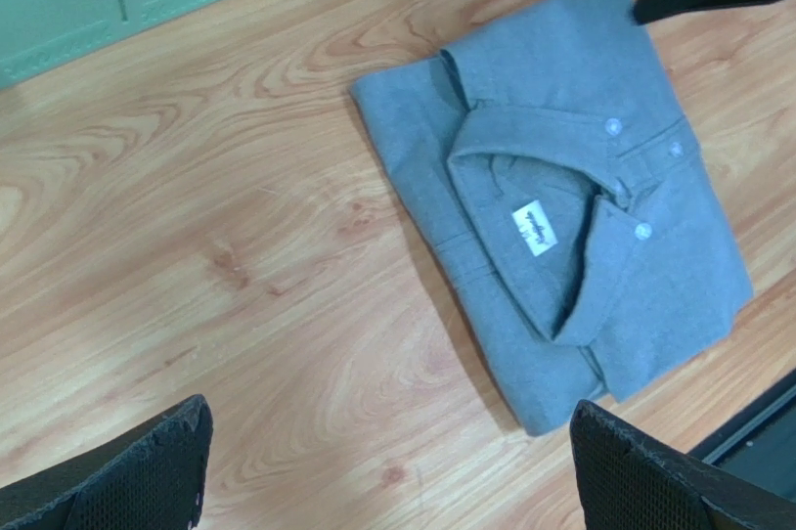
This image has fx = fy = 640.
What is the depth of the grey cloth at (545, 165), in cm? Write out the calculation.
Real size ≈ 26.5 cm
Endpoints: (483, 29), (646, 384)
Size in the image = √((646 − 483)² + (384 − 29)²) = 391 px
Distance from the camera = focal length × real size / size in the image = 640 × 26.5 / 391 = 43.4 cm
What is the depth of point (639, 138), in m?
0.455
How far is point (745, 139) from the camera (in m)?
0.510
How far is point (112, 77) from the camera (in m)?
0.377
